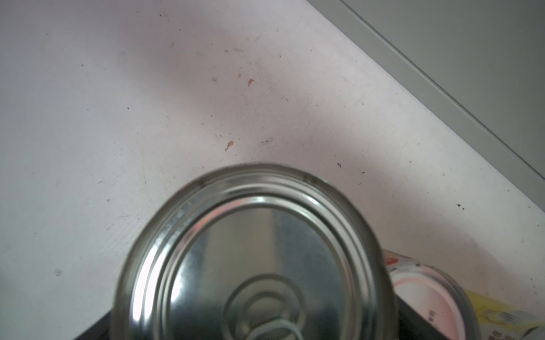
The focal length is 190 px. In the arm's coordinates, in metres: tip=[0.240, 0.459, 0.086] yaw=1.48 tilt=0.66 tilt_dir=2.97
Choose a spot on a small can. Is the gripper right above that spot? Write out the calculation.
Small can: pixel (426, 288)
Where the gripper would land: (254, 248)
Offset right in the picture ~ 0.087 m
Offset up in the picture ~ -0.007 m
Picture right, in the arm's axes = (cos(yaw), sin(yaw)) = (cos(1.48), sin(1.48)) = (0.091, 0.996)
Picture up, in the arm's axes = (-sin(yaw), cos(yaw)) = (-0.996, 0.091)
Move = offset right * picture right + offset up * picture up = 0.087 * (0.091, 0.996) + (-0.007) * (-0.996, 0.091) = (0.015, 0.086) m
Target = tip + move = (0.240, 0.459) + (0.015, 0.086) = (0.255, 0.545) m
Length of the move = sqrt(0.015**2 + 0.086**2) = 0.087 m
Lined up (within 0.02 m)? 0.087 >= 0.02, so no
